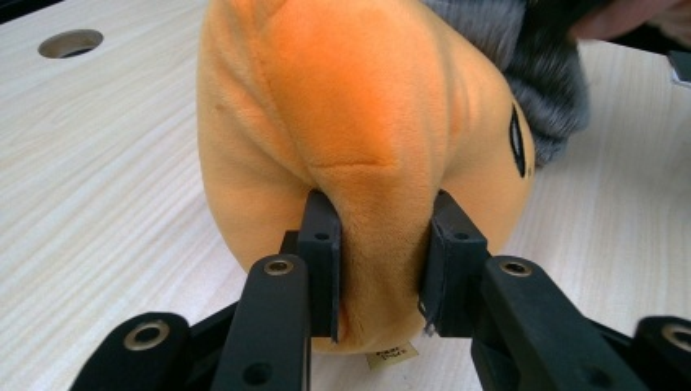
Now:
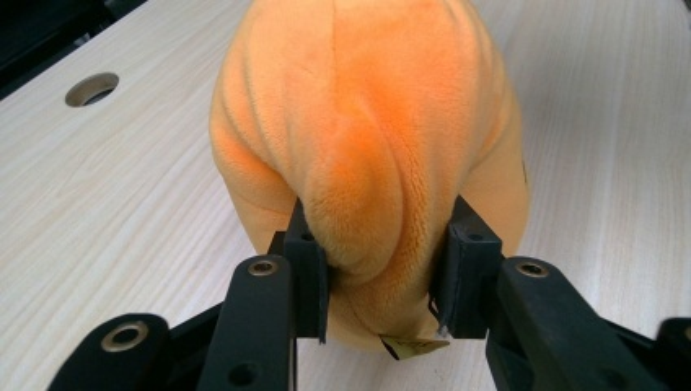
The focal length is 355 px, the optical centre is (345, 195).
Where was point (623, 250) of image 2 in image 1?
[602, 275]
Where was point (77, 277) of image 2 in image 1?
[16, 234]
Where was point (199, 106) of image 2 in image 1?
[187, 78]
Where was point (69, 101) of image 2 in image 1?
[42, 52]
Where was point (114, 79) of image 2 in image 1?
[98, 37]
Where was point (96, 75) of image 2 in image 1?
[78, 31]
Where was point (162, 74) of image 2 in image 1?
[152, 40]
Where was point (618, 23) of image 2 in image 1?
[608, 66]
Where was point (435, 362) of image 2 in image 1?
[405, 368]
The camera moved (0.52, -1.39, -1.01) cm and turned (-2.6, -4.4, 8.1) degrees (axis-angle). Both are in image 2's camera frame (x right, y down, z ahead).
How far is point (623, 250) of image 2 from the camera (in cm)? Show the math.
In image 1: (602, 275)
Lens distortion: small
Corrected for the turn = (602, 275) rotated by (2.6, 4.4, -8.1) degrees = (652, 222)
Parallax in x = 652 - 623 = 29 px
Pixels from centre = 652 - 345 = 307 px
Depth = (focal length * move right - pixels from centre * move ahead) / parallax = (355 * 0.52 - 307 * (-1.01)) / 29 = (184.6 - (-310.07)) / 29 = 494.67 / 29 = 17.1 cm
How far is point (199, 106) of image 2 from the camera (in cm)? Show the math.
In image 1: (187, 78)
Lens distortion: small
Corrected for the turn = (187, 78) rotated by (2.6, 4.4, -8.1) degrees = (201, 85)
Parallax in y = 85 - 106 = -21 px
Pixels from centre = 85 - 195 = -110 px
Depth = (focal length * move down - pixels from centre * move ahead) / parallax = (355 * (-1.39) - (-110) * (-1.01)) / (-21) = (-493.45 - 111.1) / (-21) = -604.55 / (-21) = 28.8 cm
